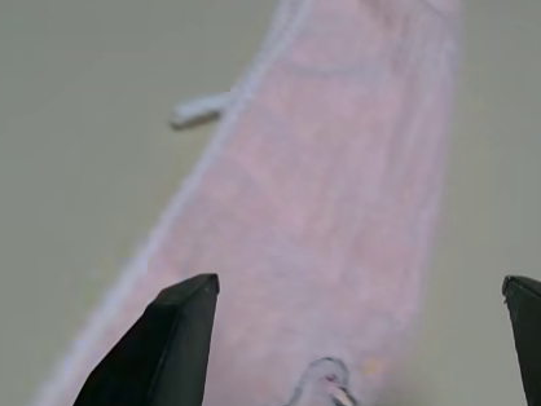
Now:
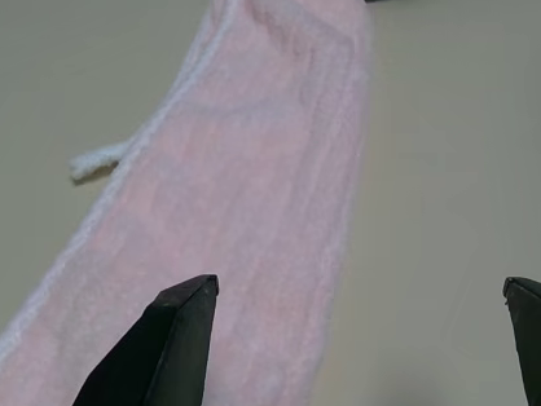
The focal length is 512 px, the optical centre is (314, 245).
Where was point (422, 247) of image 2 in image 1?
[507, 219]
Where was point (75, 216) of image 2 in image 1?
[183, 162]
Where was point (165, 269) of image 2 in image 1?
[276, 218]
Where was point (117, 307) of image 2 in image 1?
[233, 248]
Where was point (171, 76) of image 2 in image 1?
[263, 32]
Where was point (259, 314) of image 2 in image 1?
[365, 267]
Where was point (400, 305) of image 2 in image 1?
[487, 270]
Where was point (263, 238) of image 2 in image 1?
[365, 198]
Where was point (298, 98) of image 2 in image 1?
[391, 65]
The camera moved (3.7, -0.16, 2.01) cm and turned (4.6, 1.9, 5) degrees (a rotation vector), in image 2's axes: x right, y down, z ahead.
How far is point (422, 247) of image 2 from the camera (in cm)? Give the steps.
In image 1: (507, 219)
Lens distortion: small
With the camera's turn undone = (507, 219) rotated by (-4.6, -1.9, -5) degrees = (486, 244)
Disparity in x = 486 - 422 = 64 px
Pixels from centre = 486 - 314 = 172 px
Depth = (focal length × move right - pixels from centre × move ahead) / disparity = (512 × 3.7 - 172 × 2.01) / 64 = (1894.4 - 345.72) / 64 = 1548.68 / 64 = 24.2 cm
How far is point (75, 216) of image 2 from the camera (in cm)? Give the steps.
In image 1: (183, 162)
Lens distortion: small
With the camera's turn undone = (183, 162) rotated by (-4.6, -1.9, -5) degrees = (161, 216)
Disparity in x = 161 - 75 = 86 px
Pixels from centre = 161 - 314 = -153 px
Depth = (focal length × move right - pixels from centre × move ahead) / disparity = (512 × 3.7 - (-153) × 2.01) / 86 = (1894.4 - (-307.53)) / 86 = 2201.93 / 86 = 25.6 cm
